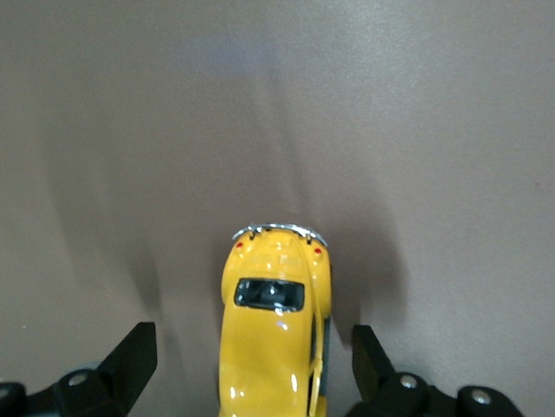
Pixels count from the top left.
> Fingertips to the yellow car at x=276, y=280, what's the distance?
5.5 centimetres
